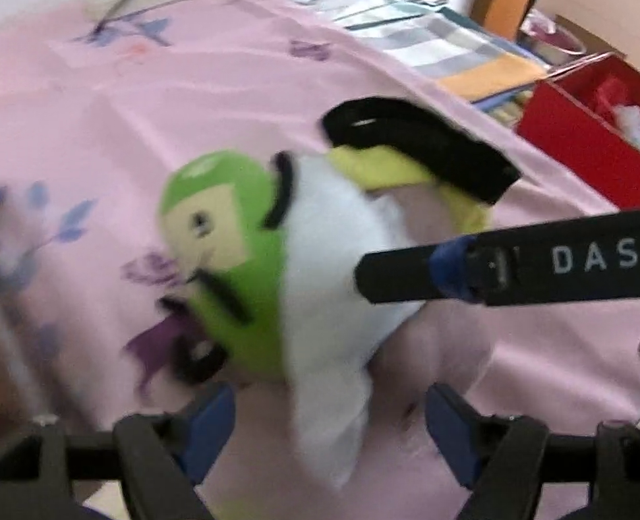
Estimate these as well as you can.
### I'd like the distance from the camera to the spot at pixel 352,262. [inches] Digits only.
8.4

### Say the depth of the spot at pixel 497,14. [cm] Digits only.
137.7

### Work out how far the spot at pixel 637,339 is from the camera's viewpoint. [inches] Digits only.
12.0

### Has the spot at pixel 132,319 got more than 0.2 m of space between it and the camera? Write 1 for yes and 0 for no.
1

